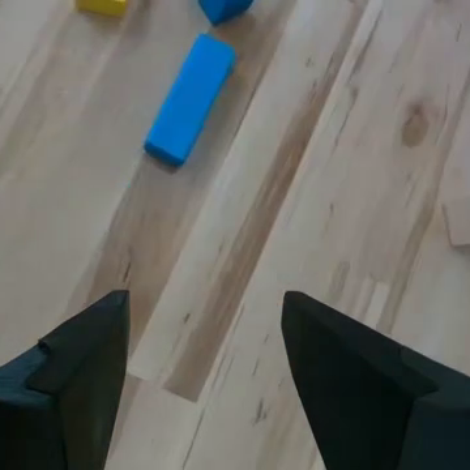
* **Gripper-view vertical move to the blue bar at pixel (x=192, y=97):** up
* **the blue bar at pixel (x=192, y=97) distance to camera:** 237 mm
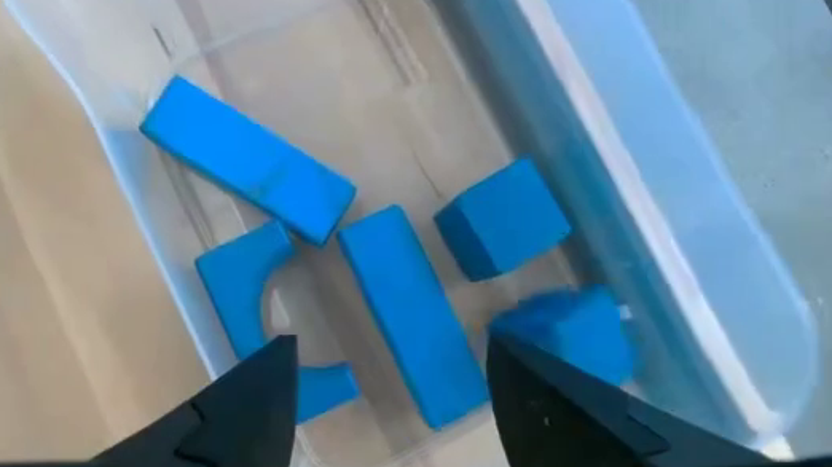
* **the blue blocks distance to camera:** 178 mm
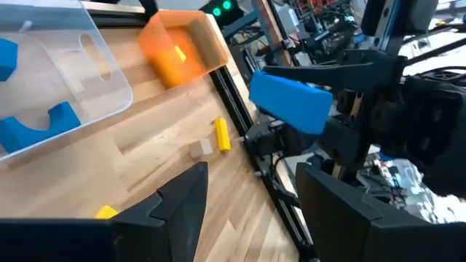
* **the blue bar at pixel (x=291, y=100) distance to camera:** 156 mm
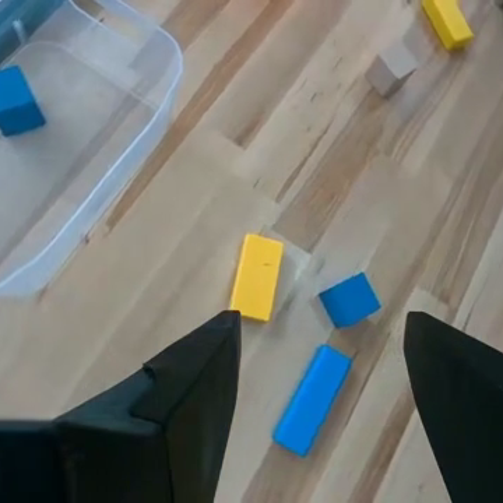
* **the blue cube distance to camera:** 329 mm
